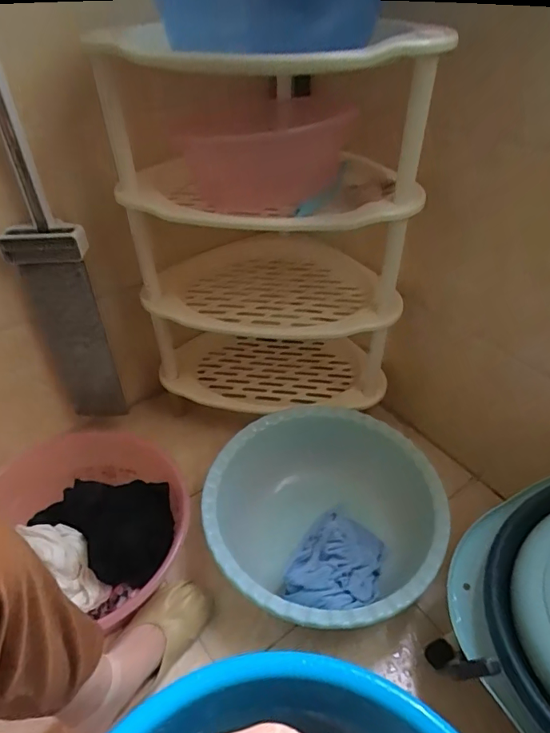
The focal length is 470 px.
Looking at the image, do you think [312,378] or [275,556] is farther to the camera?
[312,378]

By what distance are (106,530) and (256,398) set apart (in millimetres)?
369

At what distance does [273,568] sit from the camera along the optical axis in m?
0.756

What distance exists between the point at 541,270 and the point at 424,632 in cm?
58.0

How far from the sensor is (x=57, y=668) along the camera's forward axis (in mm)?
453

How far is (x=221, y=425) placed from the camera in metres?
0.985

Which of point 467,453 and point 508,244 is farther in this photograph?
point 467,453

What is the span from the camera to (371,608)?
622 millimetres

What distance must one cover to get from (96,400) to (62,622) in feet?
1.819

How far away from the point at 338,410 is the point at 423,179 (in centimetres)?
41.3

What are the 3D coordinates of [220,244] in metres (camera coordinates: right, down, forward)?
(-0.113, -0.252, 0.970)

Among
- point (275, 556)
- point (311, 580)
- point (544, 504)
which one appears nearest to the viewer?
point (544, 504)

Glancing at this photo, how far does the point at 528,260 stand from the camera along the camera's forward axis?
71.5 cm

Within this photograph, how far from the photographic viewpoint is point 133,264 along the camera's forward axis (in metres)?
0.946

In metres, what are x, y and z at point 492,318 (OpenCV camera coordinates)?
(0.373, -0.082, 0.807)

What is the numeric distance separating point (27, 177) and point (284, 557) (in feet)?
2.288

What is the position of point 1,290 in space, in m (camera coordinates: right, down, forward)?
(-0.441, -0.123, 0.757)

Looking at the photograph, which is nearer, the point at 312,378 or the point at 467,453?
the point at 467,453

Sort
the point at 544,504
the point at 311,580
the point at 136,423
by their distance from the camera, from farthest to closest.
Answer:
the point at 136,423 → the point at 311,580 → the point at 544,504

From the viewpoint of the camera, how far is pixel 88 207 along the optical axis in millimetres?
927

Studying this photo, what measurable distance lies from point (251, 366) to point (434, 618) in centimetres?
59.0

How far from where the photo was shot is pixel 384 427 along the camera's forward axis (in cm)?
85.3

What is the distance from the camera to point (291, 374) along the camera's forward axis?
1020 mm
